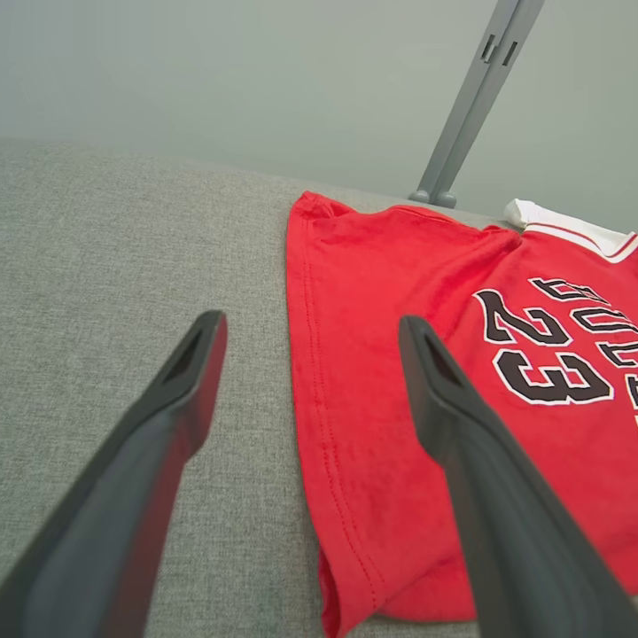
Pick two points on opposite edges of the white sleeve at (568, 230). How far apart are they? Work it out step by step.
Physical span ~ 13.3 cm
Endpoints: (505, 211), (633, 251)
Span in pixels = sqrt((633 - 505)**2 + (251 - 211)**2) = 134 px
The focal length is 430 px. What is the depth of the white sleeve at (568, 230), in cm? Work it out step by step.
Distance from the camera = focal length * physical span / span in pixels = 430 * 13.3 / 134 = 42.7 cm
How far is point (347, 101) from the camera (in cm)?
65.1
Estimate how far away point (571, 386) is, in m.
0.269
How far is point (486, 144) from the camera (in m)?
0.723
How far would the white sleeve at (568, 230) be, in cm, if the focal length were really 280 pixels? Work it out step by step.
Distance from the camera = focal length * physical span / span in pixels = 280 * 13.3 / 134 = 27.8 cm
